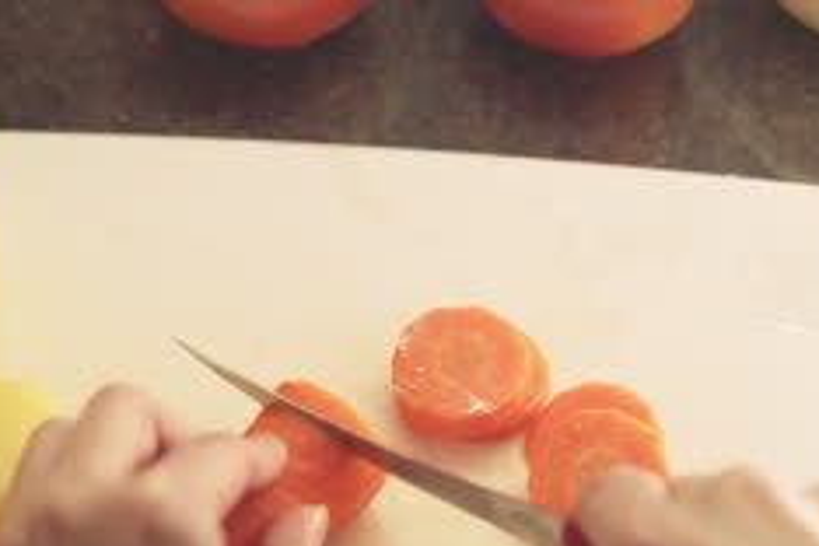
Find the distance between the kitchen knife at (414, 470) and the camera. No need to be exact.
Estimated at 618 mm.
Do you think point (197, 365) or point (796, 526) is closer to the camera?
Should be point (796, 526).
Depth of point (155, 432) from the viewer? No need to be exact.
About 584 mm.
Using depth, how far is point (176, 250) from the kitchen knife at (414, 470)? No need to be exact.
119 mm or so.
